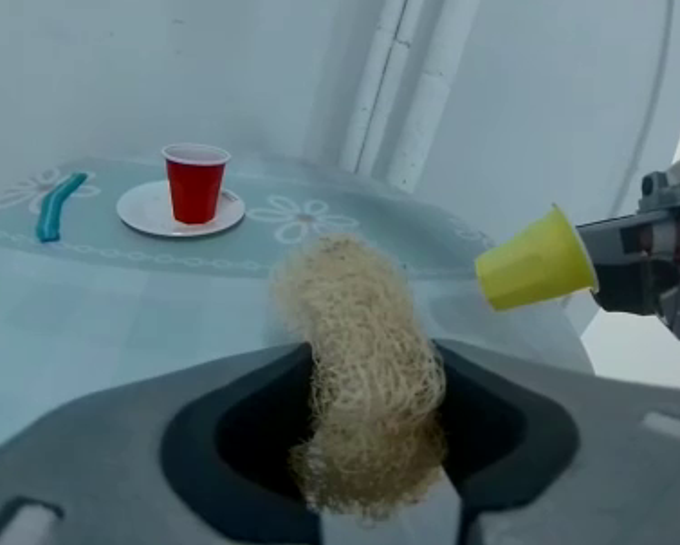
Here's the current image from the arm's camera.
Query: Depth reading at the surface at <334, 17>? Reply in plain English.
Result: The depth at the surface at <334, 17> is 71 centimetres.
Query: Report the point-to-point distance between the surface at <175, 224> and the surface at <184, 103>. Reply in plain English.
Result: Straight-line distance, the surface at <175, 224> to the surface at <184, 103>: 55 centimetres.
Query: I'm checking: the surface at <525, 71> further than 22 centimetres from the camera?
Result: Yes
Query: what depth is the surface at <134, 363> at
Reply in plain English.
Result: The estimated depth of the surface at <134, 363> from the camera is 16 centimetres.
Query: How far is the surface at <175, 224> from me, looking through this camera? Reply in plain English.
Result: From the lens, the surface at <175, 224> is about 29 centimetres away.
Query: What's the distance to the surface at <498, 341> from the camera position? Reply in plain English.
Result: The surface at <498, 341> has a depth from the camera of 27 centimetres.
Query: As seen in the photo, which lies farther from the camera: the surface at <332, 204> or the surface at <184, 103>? Reply in plain English.
Result: Depth comparison of the surface at <332, 204> and the surface at <184, 103>: the farther is the surface at <184, 103>.
